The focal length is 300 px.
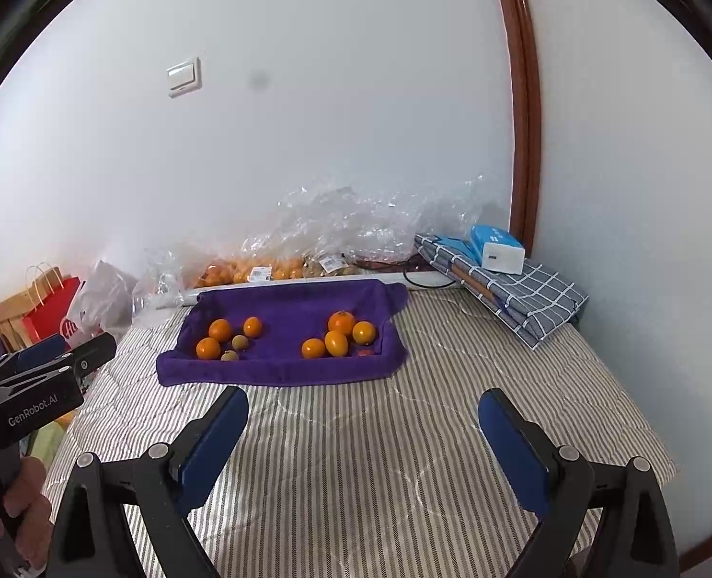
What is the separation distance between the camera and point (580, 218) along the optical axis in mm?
470

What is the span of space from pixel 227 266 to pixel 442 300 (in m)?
0.486

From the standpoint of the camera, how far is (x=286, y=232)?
66.0 centimetres

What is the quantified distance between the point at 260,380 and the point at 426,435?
0.225 meters

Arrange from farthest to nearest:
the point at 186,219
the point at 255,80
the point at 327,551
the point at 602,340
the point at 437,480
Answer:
1. the point at 186,219
2. the point at 255,80
3. the point at 602,340
4. the point at 437,480
5. the point at 327,551

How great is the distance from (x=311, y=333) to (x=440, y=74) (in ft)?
2.060

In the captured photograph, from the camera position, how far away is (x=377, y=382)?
1.223ft

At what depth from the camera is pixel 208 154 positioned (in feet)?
1.897

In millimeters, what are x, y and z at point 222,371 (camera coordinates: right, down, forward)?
(-186, 112, 369)

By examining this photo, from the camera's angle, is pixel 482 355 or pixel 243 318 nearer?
pixel 482 355

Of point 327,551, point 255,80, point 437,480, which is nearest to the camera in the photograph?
point 327,551

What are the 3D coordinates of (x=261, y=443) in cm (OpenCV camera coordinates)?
(-11.1, 17.6, 29.4)

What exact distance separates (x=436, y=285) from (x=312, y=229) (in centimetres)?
30.2

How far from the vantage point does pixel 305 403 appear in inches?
13.70

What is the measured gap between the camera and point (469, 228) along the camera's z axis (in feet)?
2.153

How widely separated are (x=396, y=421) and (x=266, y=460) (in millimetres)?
155

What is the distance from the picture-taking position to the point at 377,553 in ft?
0.596

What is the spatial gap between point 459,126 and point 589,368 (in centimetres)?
57.8

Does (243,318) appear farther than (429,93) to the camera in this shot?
No

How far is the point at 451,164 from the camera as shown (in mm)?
636

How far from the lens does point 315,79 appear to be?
0.525 meters

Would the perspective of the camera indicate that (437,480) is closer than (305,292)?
Yes

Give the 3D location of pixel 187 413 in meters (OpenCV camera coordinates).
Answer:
(-0.233, 0.166, 0.331)
